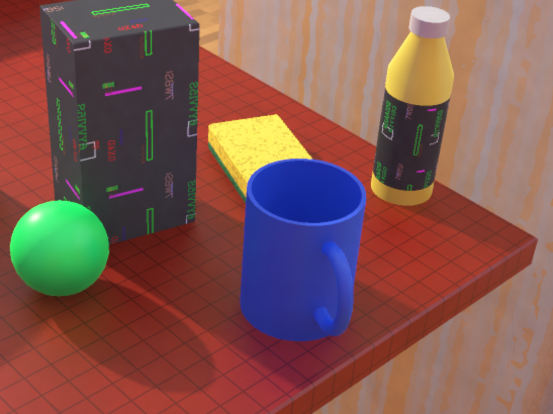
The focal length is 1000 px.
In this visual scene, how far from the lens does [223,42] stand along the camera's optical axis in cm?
145.2

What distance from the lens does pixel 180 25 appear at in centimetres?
69.3

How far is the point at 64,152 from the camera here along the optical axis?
0.741 m

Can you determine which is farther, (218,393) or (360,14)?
(360,14)

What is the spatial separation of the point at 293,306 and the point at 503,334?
2.110 ft

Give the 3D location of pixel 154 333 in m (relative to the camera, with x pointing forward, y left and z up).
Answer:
(0.687, 0.084, -0.087)

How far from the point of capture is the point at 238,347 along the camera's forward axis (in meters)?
0.681

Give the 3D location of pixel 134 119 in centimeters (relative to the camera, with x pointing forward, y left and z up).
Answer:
(71.5, 10.0, 6.2)

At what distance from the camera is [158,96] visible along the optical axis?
71.4 centimetres

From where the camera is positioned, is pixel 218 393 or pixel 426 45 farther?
pixel 426 45

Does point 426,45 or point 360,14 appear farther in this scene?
point 360,14

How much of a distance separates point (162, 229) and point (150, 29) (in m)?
0.170

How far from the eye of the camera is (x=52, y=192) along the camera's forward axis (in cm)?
81.7

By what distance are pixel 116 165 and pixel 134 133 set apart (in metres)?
0.027

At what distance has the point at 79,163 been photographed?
2.341 ft

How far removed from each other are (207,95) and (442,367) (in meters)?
0.585

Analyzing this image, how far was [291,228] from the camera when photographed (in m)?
0.636
